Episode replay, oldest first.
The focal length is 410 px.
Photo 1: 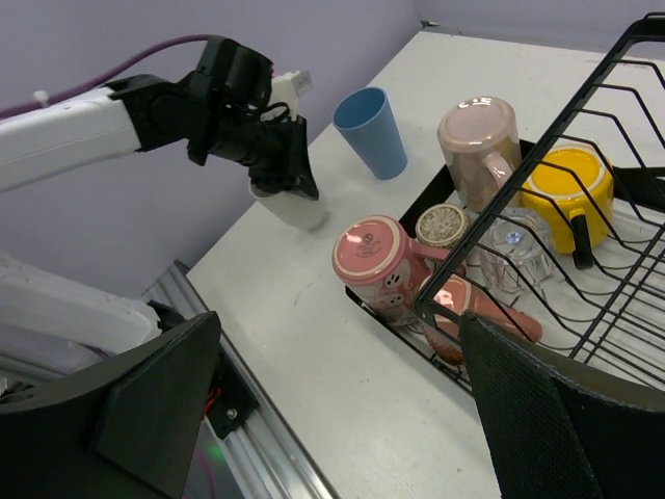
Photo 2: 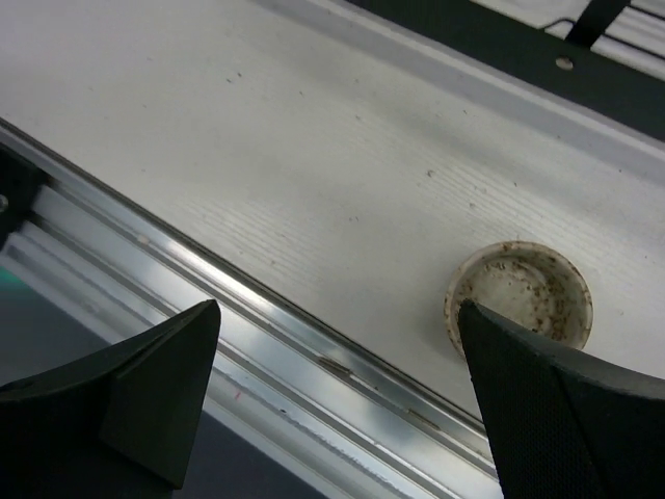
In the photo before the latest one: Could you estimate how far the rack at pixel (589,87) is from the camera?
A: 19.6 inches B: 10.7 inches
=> B
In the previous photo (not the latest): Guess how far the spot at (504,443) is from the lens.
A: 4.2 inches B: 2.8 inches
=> A
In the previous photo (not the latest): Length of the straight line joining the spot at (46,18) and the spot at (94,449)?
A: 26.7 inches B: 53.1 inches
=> A
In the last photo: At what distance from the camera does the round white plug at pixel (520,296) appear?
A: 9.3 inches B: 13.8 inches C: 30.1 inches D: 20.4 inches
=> A
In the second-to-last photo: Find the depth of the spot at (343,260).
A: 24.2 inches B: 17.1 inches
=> B
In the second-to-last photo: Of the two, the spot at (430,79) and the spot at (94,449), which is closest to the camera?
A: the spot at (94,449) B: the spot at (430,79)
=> A
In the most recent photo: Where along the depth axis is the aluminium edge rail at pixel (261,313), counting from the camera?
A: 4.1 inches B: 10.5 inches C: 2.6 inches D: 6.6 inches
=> B
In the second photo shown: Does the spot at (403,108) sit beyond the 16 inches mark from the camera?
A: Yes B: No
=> B
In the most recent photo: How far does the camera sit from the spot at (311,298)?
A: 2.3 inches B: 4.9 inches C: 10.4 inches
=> C
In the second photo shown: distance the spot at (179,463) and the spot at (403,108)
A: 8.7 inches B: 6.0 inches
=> A
